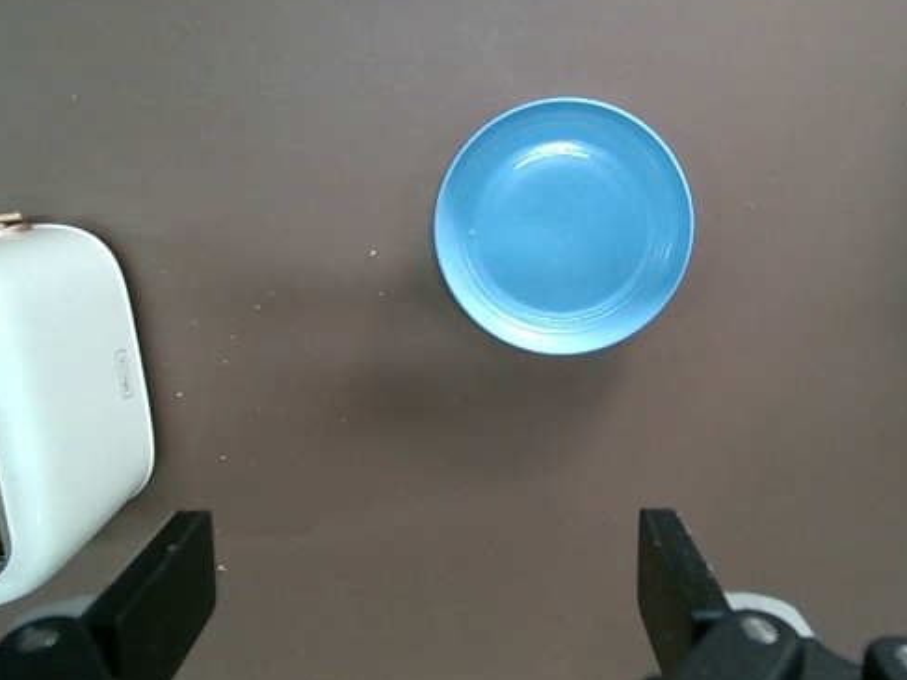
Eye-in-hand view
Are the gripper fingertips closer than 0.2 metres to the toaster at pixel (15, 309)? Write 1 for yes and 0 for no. 0
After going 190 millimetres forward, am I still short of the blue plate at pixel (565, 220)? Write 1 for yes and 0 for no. 1
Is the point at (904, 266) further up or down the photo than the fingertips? up
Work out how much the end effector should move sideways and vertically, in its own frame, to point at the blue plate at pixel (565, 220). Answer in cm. right by 8.1 centimetres, then up by 5.1 centimetres
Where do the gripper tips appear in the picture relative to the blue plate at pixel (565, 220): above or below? below
